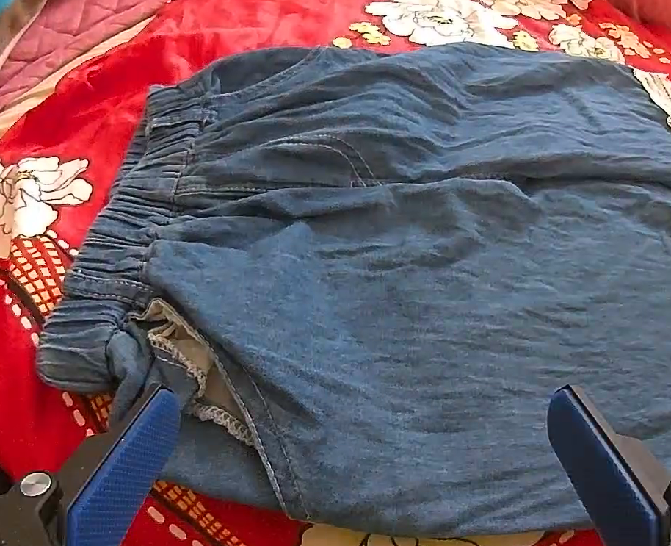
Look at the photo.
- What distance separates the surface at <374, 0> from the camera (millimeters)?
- The depth is 430 mm.
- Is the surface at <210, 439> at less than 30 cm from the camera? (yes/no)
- yes
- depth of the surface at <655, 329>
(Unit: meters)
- Roughly 0.175 m from the viewpoint.
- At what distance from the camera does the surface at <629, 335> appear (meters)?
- That's 0.174 m.
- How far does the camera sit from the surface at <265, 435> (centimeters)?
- It's roughly 13.4 cm from the lens.
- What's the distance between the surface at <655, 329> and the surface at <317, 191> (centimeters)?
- Approximately 18.0 cm.
